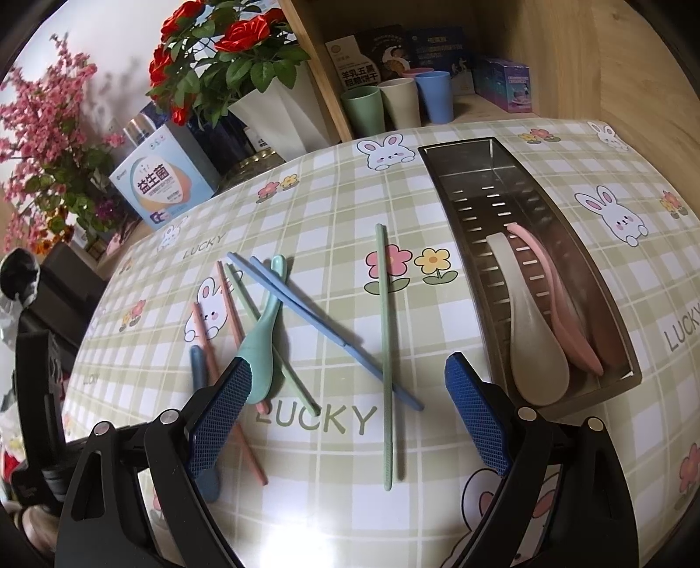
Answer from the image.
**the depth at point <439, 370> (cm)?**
16.3 cm

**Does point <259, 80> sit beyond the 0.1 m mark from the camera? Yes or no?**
yes

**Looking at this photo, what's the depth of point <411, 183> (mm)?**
294 mm

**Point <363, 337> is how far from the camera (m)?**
0.197 m

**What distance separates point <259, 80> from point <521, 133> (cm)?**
39.5 cm

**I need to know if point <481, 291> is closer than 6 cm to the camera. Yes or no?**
no

